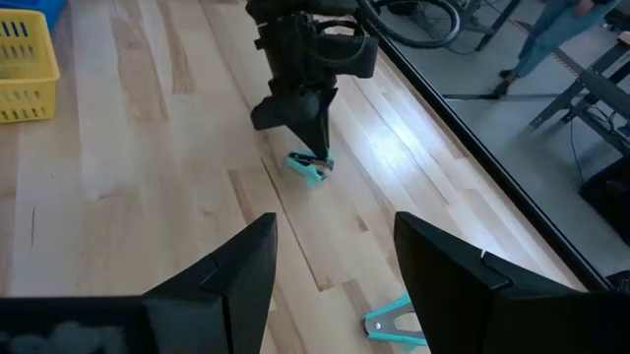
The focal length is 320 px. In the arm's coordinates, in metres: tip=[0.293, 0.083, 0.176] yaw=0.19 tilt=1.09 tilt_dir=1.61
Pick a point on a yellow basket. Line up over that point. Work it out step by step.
Yellow basket: at (30, 68)
Where the gripper would land: below the image
Offset right in the image: about -0.284 m
Offset up in the image: about 0.257 m
Image right, in the arm's axes = (cos(yaw), sin(yaw)) = (cos(0.19), sin(0.19)) = (0.982, 0.189)
Image up, in the arm's axes = (-sin(yaw), cos(yaw)) = (-0.189, 0.982)
Move = offset right * image right + offset up * image up = -0.284 * (0.982, 0.189) + 0.257 * (-0.189, 0.982) = (-0.327, 0.199) m
Target = tip + move = (0.293, 0.083) + (-0.327, 0.199) = (-0.034, 0.282) m
Length of the move = sqrt((-0.327)^2 + 0.199^2) = 0.383 m
Lined up before moving (within 0.02 m)? 0.383 >= 0.02, so no
